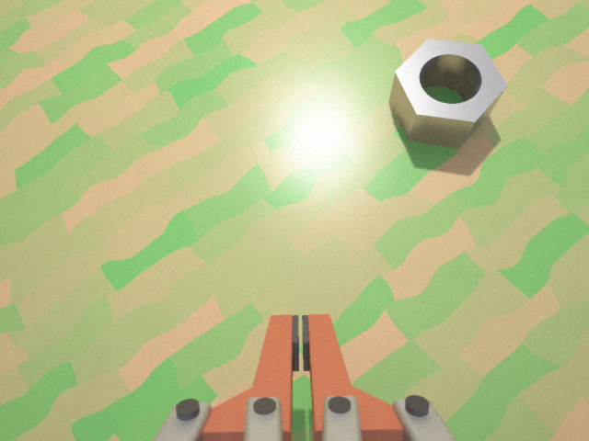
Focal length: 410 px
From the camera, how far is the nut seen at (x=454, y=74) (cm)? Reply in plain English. Roughly 18.2 centimeters.
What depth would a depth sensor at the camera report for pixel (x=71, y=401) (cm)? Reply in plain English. Its depth is about 15.6 centimeters.
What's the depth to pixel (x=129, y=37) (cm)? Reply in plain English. Pixel (x=129, y=37) sits about 21.7 centimeters away.
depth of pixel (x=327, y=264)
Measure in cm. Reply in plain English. Pixel (x=327, y=264) sits about 16.6 centimeters away.
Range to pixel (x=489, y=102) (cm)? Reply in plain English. Somewhere near 16.3 centimeters.
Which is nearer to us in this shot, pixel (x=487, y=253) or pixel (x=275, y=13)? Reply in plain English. The nearer one is pixel (x=487, y=253).
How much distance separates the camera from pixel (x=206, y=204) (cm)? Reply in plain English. I'd estimate 18.0 centimeters.
